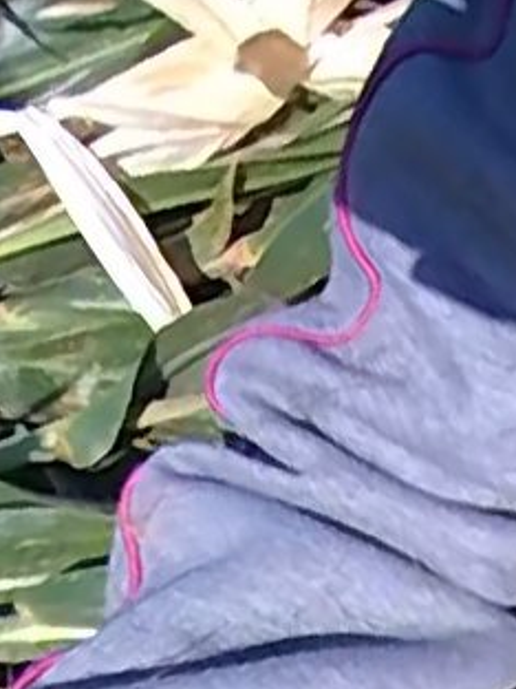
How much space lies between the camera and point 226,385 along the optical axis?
351mm

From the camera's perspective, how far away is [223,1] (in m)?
1.07

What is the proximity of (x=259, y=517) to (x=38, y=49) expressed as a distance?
2.850 ft

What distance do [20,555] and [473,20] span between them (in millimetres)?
574

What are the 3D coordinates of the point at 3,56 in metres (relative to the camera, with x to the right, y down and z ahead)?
(-0.212, -0.238, 1.112)

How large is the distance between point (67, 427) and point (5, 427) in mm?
48

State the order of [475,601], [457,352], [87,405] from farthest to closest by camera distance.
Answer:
[87,405] → [475,601] → [457,352]

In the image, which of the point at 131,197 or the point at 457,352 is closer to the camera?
the point at 457,352

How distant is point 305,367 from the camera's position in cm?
31.9

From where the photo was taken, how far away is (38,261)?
96.8 cm

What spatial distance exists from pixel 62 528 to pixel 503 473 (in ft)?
1.81

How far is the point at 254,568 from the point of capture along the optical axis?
0.31 meters

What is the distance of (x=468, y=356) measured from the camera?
0.29m

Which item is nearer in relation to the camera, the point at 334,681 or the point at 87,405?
the point at 334,681

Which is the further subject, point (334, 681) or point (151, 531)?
point (151, 531)

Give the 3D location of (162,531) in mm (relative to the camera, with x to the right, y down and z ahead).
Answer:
(-25, 48, 339)

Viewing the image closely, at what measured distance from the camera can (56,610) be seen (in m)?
0.75

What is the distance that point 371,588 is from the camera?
315mm

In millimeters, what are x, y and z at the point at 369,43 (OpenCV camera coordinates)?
(85, -233, 1071)

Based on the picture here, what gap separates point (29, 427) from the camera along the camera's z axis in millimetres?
909

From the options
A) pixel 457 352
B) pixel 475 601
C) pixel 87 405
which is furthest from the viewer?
pixel 87 405

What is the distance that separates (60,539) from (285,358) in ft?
1.69

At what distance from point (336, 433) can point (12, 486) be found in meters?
0.54
